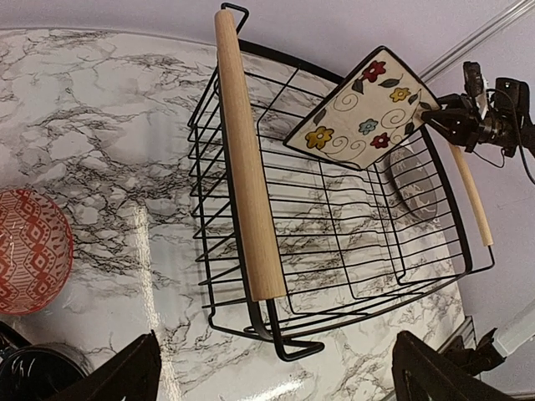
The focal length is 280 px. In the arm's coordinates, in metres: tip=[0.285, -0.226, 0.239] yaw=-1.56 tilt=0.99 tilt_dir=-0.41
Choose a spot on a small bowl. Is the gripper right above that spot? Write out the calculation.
Small bowl: at (36, 234)
Spot straight below the gripper: (165, 332)
Offset right in the image: about -0.158 m
Offset up in the image: about 0.079 m
Image right, in the arm's axes = (cos(yaw), sin(yaw)) = (cos(-1.56), sin(-1.56)) = (0.011, -1.000)
Image up, in the arm's axes = (-sin(yaw), cos(yaw)) = (1.000, 0.011)
Move = offset right * image right + offset up * image up = -0.158 * (0.011, -1.000) + 0.079 * (1.000, 0.011) = (0.077, 0.159) m
New position = tip + move = (0.285, -0.226) + (0.077, 0.159) = (0.362, -0.067) m
Distance to move = sqrt(0.077^2 + 0.159^2) = 0.177 m
Lined up (within 0.02 m)? 0.177 >= 0.02, so no
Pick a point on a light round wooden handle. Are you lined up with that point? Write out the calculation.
Light round wooden handle: at (259, 241)
Spot straight below the gripper: (165, 332)
Offset right in the image: about 0.012 m
Offset up in the image: about 0.054 m
Image right, in the arm's axes = (cos(yaw), sin(yaw)) = (cos(-1.56), sin(-1.56)) = (0.011, -1.000)
Image up, in the arm's axes = (-sin(yaw), cos(yaw)) = (1.000, 0.011)
Move = offset right * image right + offset up * image up = 0.012 * (0.011, -1.000) + 0.054 * (1.000, 0.011) = (0.054, -0.011) m
New position = tip + move = (0.285, -0.226) + (0.054, -0.011) = (0.339, -0.237) m
Distance to move = sqrt(0.054^2 + (-0.011)^2) = 0.055 m
Lined up (within 0.02 m)? 0.055 >= 0.02, so no
